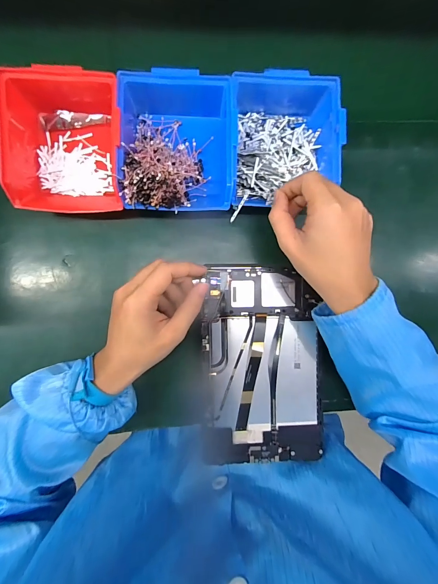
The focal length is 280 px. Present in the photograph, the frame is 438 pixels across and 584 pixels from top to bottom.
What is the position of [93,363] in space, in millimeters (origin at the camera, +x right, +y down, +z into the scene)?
(-136, 77, 301)

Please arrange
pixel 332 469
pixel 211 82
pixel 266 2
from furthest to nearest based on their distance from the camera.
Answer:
pixel 266 2 > pixel 332 469 > pixel 211 82

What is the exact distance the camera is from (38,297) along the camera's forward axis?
1.139ft

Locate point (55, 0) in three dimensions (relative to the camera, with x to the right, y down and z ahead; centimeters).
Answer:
(-34.0, -60.6, 58.3)

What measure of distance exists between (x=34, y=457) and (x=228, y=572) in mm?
216

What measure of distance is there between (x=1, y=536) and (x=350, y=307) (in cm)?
39.3

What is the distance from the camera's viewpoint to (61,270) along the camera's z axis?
352 millimetres

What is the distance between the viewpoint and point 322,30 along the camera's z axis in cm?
72.7

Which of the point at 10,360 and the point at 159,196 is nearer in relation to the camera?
the point at 159,196

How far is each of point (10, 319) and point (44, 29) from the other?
63.6cm

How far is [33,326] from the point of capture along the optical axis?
0.351m

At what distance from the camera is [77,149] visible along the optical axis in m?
0.342

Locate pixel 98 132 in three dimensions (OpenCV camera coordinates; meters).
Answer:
(-0.148, -0.195, 0.341)

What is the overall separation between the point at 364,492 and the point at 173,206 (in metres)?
0.372

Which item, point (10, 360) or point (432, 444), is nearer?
point (432, 444)

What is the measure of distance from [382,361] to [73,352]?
0.354m

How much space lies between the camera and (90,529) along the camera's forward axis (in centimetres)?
26.5

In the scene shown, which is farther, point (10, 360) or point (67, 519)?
point (10, 360)

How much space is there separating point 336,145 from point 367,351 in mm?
229

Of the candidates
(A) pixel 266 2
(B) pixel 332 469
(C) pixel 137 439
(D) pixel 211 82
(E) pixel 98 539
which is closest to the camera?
(E) pixel 98 539

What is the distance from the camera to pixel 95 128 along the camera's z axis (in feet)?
1.117

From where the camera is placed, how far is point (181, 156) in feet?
1.141

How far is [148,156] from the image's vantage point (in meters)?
0.313
